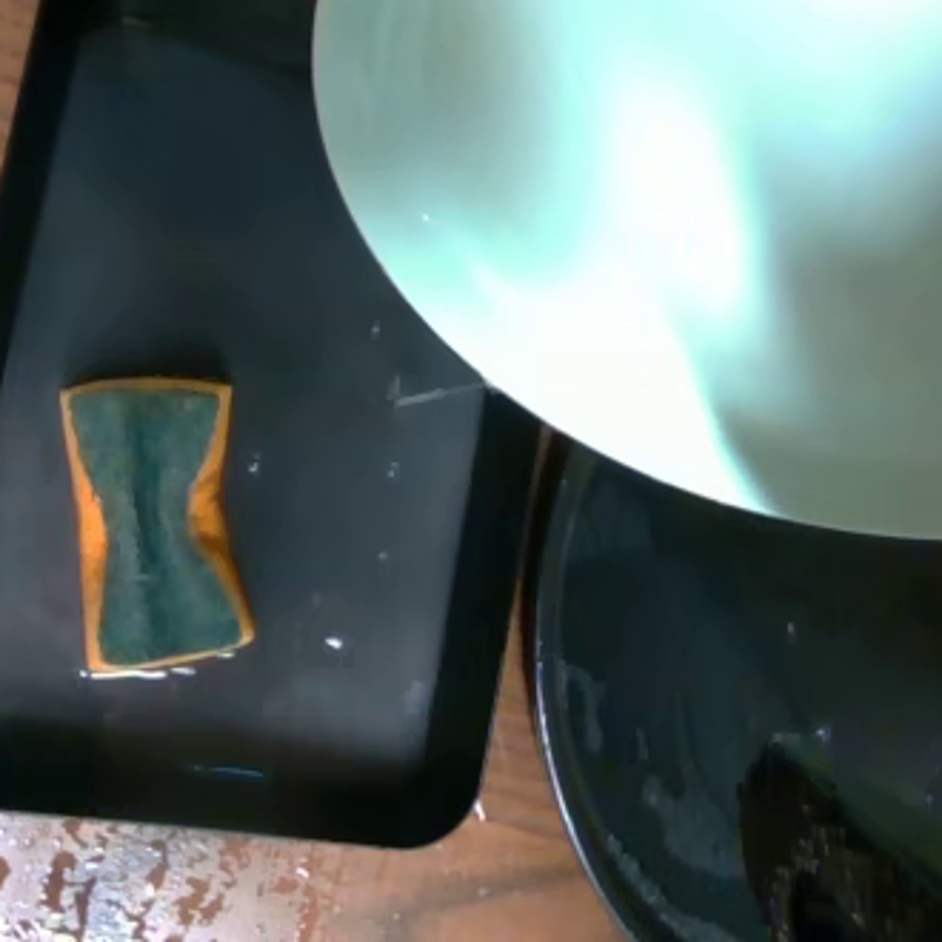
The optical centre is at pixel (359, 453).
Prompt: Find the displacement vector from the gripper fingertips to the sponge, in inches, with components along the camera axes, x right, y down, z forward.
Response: [-2.4, 0.8, 8.1]

